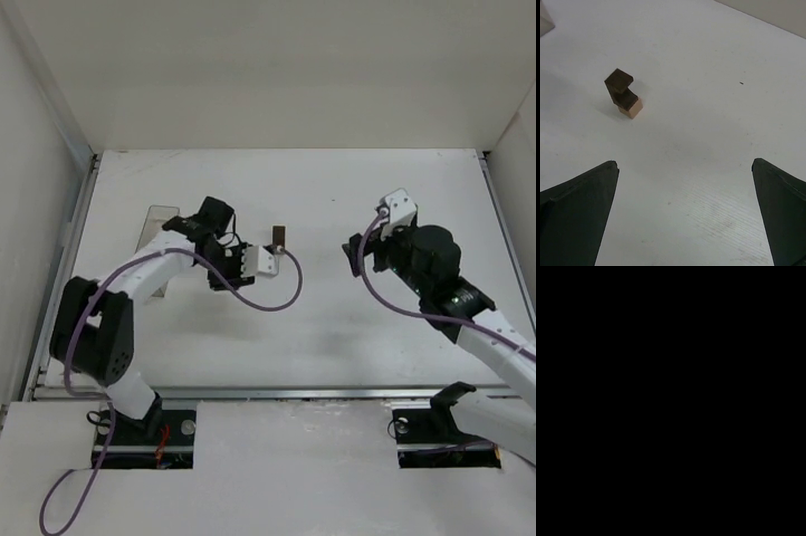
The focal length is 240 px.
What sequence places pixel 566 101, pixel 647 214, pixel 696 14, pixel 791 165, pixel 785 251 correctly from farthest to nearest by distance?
pixel 696 14 > pixel 566 101 > pixel 791 165 > pixel 647 214 > pixel 785 251

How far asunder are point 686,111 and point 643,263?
9.71 inches

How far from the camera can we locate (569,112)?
1.385 ft

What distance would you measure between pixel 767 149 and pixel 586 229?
0.34 metres

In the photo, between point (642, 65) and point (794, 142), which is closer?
point (794, 142)

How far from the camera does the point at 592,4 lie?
0.54m

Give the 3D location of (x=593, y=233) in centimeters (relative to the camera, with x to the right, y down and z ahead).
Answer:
(-3.8, 4.9, 11.6)

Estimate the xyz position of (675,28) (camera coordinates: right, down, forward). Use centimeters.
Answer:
(0.6, -22.5, 50.8)

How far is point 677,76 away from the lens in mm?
453

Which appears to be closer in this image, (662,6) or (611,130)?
(611,130)

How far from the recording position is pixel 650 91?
43.9cm

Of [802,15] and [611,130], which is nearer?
[611,130]

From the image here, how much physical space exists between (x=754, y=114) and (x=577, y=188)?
1.219 feet

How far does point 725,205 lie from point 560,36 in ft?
1.51

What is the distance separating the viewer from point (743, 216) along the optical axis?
0.34 metres

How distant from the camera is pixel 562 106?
1.402 ft

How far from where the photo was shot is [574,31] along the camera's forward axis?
1.656 feet

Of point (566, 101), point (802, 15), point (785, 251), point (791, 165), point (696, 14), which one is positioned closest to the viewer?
point (785, 251)

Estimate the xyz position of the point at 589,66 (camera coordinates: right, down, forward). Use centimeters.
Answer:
(-16.1, -12.7, 46.5)

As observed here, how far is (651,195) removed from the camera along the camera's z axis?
0.36 meters

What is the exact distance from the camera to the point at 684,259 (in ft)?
1.05

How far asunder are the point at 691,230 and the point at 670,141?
0.14 metres

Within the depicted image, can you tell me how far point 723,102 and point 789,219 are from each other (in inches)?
13.90
